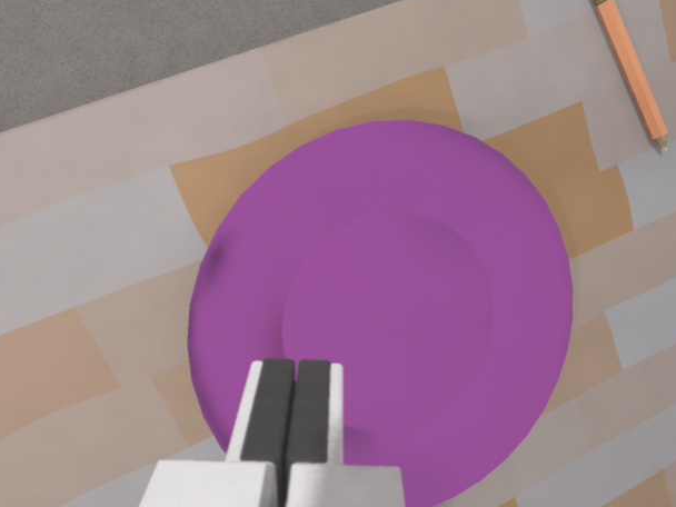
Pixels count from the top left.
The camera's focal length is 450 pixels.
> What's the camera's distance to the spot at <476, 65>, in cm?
Somewhere near 27.2 cm.
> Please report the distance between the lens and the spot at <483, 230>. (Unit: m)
Somewhere near 0.278 m.
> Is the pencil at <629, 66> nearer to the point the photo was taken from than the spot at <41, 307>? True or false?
false
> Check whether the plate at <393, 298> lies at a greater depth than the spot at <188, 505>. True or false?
true
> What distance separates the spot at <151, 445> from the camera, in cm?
About 24.9 cm from the camera.
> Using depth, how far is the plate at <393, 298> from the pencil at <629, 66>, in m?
Around 0.215 m.
